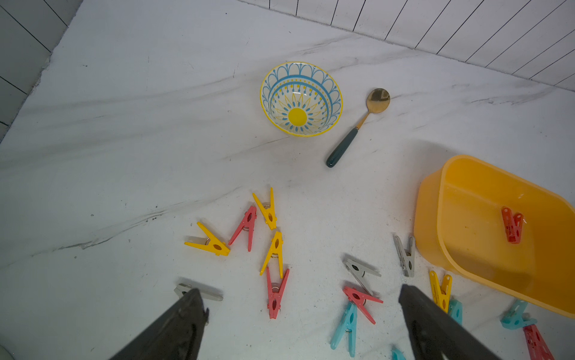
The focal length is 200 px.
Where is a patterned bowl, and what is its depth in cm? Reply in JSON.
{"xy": [300, 95], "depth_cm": 33.7}
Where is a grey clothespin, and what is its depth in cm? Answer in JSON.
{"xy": [404, 253], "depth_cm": 29.9}
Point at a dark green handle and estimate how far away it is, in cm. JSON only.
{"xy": [334, 158], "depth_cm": 32.1}
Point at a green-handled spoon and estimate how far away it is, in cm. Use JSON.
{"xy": [378, 98], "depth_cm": 35.9}
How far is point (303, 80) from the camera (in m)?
0.32
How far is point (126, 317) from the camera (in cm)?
23.0
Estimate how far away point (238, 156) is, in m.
0.30
